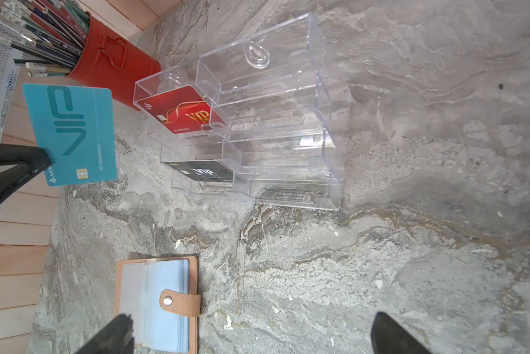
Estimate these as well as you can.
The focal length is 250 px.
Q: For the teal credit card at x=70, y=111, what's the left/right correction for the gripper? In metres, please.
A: 0.146 m left to line up with the teal credit card at x=70, y=111.
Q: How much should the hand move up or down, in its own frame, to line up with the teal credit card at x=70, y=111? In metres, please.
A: The up/down move of the end effector in its own frame that lines it up with the teal credit card at x=70, y=111 is 0.051 m up.
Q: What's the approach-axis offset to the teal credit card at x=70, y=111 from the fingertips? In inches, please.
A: 5.3 in along the approach axis.
